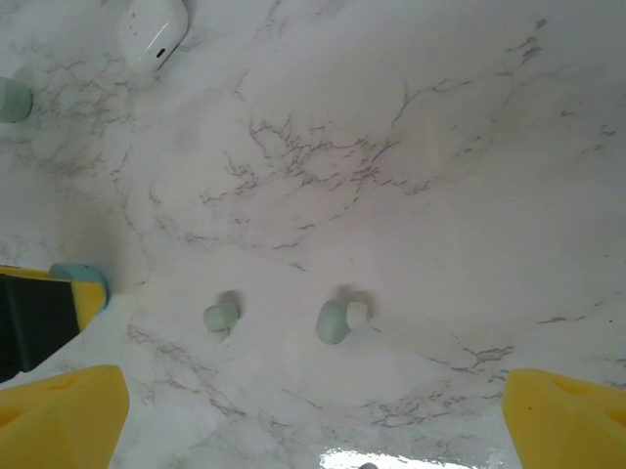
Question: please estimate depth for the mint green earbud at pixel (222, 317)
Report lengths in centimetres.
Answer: 22.2 centimetres

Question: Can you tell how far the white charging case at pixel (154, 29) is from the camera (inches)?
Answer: 9.7 inches

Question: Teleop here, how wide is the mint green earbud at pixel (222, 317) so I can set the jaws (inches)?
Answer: 0.8 inches

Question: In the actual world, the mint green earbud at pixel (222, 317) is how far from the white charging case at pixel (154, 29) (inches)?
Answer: 7.4 inches

